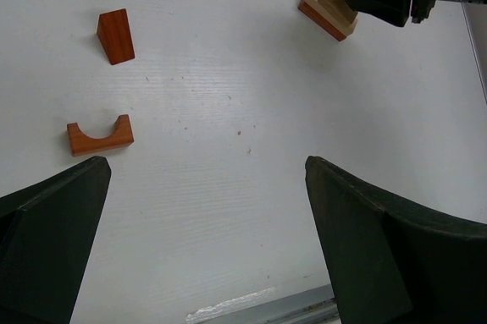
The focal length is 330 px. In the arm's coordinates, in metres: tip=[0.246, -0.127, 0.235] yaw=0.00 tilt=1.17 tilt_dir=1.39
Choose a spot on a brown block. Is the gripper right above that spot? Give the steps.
Brown block: at (113, 26)
Going straight down, the gripper lands at: (130, 190)
Error right in the picture: about -0.032 m
Error up in the picture: about 0.167 m
Picture right, in the arm's axes = (cos(yaw), sin(yaw)) = (cos(0.00), sin(0.00)) = (1.000, 0.000)
Picture up, in the arm's axes = (-sin(yaw), cos(yaw)) = (0.000, 1.000)
Move = error right * picture right + error up * picture up = -0.032 * (1.000, 0.000) + 0.167 * (0.000, 1.000) = (-0.032, 0.167) m
Target = tip + move = (0.246, -0.127) + (-0.032, 0.167) = (0.214, 0.040) m
Length of the move = sqrt((-0.032)^2 + 0.167^2) = 0.170 m
Lined up (within 0.02 m)? 0.170 >= 0.02, so no
